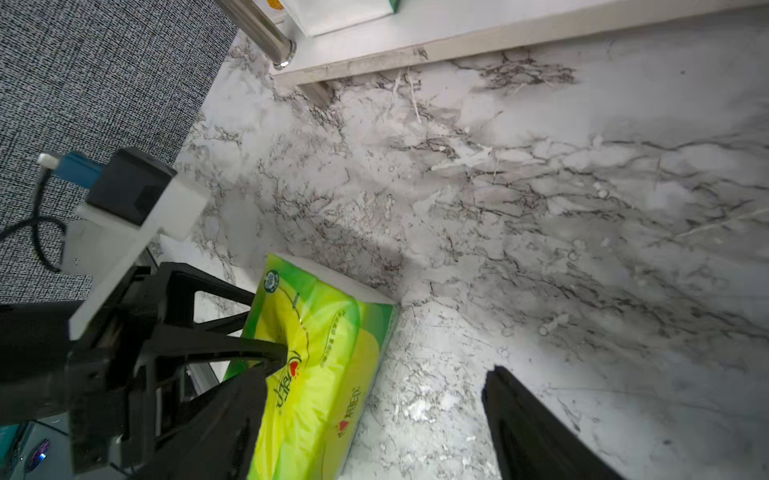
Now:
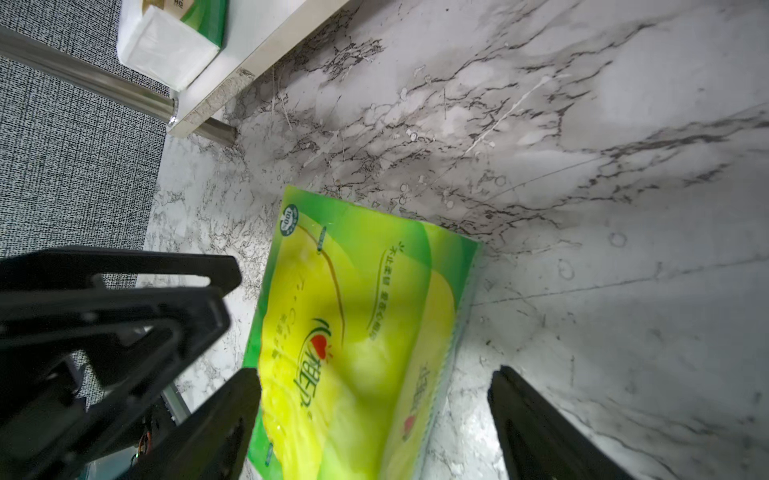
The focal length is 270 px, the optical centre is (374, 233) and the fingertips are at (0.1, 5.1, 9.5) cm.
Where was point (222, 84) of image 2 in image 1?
[384, 54]
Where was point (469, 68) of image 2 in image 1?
[701, 147]
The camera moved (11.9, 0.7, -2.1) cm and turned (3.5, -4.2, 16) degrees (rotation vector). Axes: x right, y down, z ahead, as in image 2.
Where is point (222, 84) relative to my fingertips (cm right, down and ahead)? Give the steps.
Same point in image 1: (384, 54)
Lens distortion: small
Without the rotation = (384, 54) rotated by (-3.5, 4.2, -16) degrees = (357, 78)
Shift in x = 357 - 222 = 135 px
Pixels from centre = 357 - 374 = -17 px
Depth = (focal length · move right - pixels from centre · move ahead) / shift = (270 · 11.9 - (-17) · (-2.1)) / 135 = (3213 - 35.7) / 135 = 3177.3 / 135 = 23.5 cm
Right of the camera ≈ -13.2 cm
Down from the camera ≈ -12.1 cm
From the fingertips = (right, down, depth) - fingertips = (-13.2, -12.1, 23.5) - (0.1, 5.1, 9.5) = (-13.3, -17.2, 14.0) cm
Between the fingers? no
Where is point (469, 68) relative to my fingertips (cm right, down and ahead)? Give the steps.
Same point in image 1: (701, 147)
Lens distortion: small
Without the rotation = (701, 147) rotated by (-3.5, 4.2, -16) degrees = (705, 63)
Shift in x = 705 - 469 = 236 px
Pixels from centre = 705 - 374 = 331 px
Depth = (focal length · move right - pixels from centre · move ahead) / shift = (270 · 11.9 - 331 · (-2.1)) / 236 = (3213 - (-695.1)) / 236 = 3908.1 / 236 = 16.6 cm
Right of the camera ≈ 5.8 cm
Down from the camera ≈ -9.5 cm
From the fingertips = (right, down, depth) - fingertips = (5.8, -9.5, 16.6) - (0.1, 5.1, 9.5) = (5.7, -14.6, 7.1) cm
Between the fingers? no
